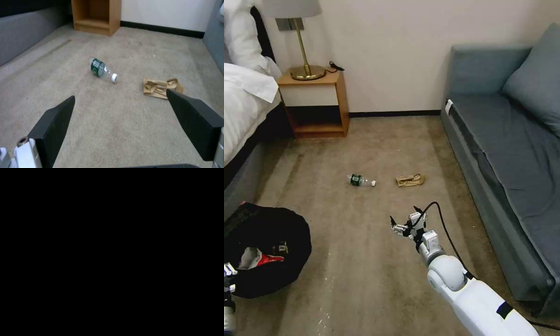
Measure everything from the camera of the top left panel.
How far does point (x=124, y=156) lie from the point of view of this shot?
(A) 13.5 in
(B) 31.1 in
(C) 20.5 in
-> (A)
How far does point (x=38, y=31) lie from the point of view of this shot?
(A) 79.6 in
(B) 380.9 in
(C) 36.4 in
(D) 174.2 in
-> (C)
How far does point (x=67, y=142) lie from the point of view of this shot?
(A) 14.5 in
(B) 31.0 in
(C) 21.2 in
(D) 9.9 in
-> (A)
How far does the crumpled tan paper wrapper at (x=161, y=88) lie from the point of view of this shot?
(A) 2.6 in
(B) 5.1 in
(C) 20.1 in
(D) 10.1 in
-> (C)
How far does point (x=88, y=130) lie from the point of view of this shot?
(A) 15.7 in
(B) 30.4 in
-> (A)
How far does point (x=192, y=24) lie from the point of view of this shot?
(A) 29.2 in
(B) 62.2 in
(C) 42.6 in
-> (C)
